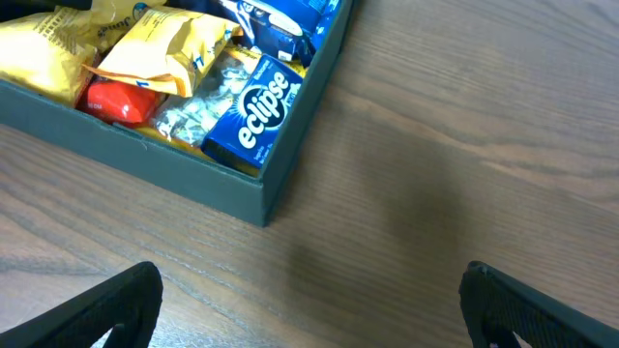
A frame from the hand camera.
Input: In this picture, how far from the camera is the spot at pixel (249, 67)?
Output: Approx. 21.6 cm
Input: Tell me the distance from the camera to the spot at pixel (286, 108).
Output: Approx. 19.3 cm
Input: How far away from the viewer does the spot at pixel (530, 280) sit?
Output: Approx. 22.3 cm
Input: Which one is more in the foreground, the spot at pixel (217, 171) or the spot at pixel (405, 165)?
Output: The spot at pixel (217, 171)
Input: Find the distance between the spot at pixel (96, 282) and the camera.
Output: Approx. 18.9 cm
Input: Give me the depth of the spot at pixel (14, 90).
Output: Approx. 15.3 cm
